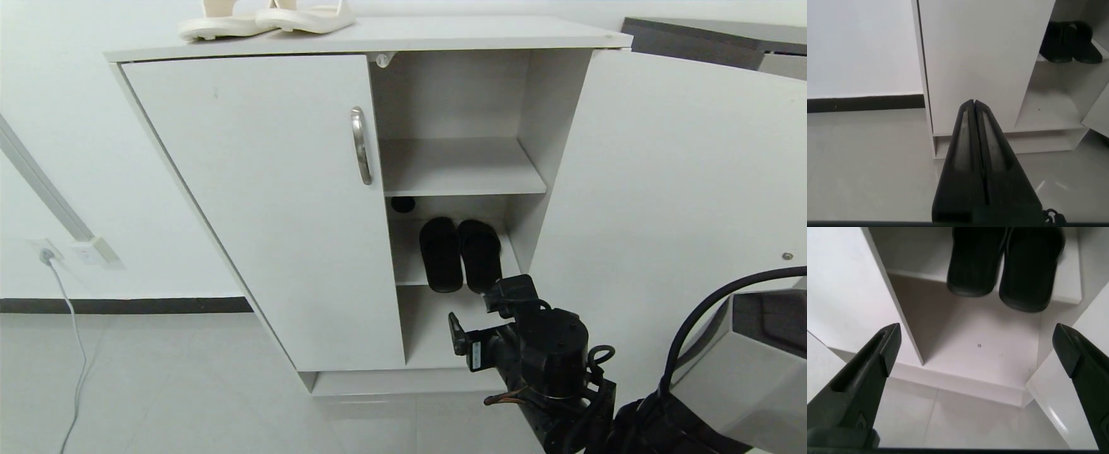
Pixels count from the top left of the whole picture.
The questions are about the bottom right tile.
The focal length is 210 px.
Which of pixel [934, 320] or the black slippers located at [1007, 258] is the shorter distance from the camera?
The black slippers located at [1007, 258].
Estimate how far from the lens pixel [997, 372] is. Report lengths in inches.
Depth: 19.9 in.
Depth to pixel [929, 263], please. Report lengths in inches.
It's roughly 14.2 in from the lens.
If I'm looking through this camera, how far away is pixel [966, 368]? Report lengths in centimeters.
I'd estimate 51.5 cm.
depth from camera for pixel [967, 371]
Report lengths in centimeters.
It's 51.2 cm away.
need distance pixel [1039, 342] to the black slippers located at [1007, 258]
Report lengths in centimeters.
Looks like 25.2 cm.
